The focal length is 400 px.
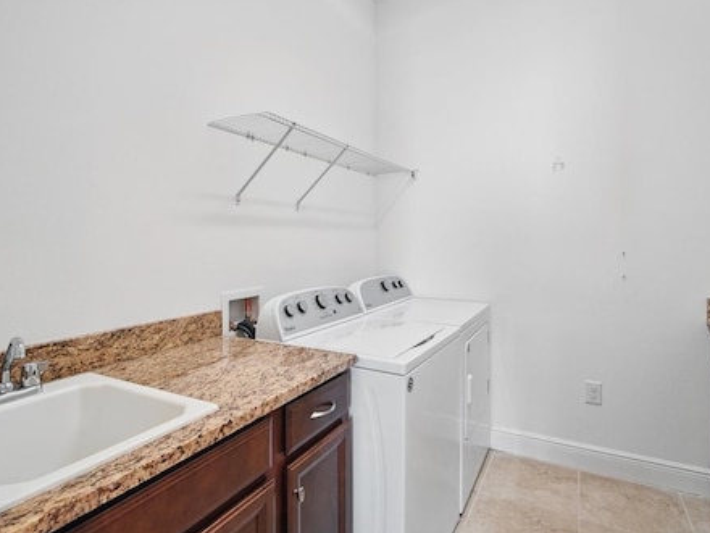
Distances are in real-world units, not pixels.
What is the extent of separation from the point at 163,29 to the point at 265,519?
1.54 metres

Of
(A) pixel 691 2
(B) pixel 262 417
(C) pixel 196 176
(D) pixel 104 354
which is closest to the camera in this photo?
(B) pixel 262 417

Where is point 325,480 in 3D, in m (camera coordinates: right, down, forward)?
(-0.08, 0.61, 1.17)

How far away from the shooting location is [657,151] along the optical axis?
197cm

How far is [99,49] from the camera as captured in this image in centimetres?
117

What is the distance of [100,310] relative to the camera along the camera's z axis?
121 centimetres

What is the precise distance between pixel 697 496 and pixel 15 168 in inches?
118

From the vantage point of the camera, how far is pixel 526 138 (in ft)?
7.39

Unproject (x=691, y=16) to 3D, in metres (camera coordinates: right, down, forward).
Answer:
(1.64, -1.22, 1.87)

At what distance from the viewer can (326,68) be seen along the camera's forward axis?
7.23 ft

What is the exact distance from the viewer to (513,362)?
7.72 feet

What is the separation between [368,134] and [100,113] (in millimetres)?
1753

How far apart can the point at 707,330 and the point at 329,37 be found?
247 cm

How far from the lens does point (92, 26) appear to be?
115 centimetres

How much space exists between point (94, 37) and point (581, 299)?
7.92ft

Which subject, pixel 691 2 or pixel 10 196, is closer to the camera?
pixel 10 196

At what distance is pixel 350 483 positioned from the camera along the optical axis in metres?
1.31

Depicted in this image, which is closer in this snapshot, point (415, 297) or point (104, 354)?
point (104, 354)

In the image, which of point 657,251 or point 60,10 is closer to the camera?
point 60,10

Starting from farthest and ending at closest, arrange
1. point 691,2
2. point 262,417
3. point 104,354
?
1. point 691,2
2. point 104,354
3. point 262,417

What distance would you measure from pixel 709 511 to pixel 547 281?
1.21m

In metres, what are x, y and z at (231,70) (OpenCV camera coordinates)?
(-0.51, -0.82, 1.62)

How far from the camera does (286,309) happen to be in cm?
156
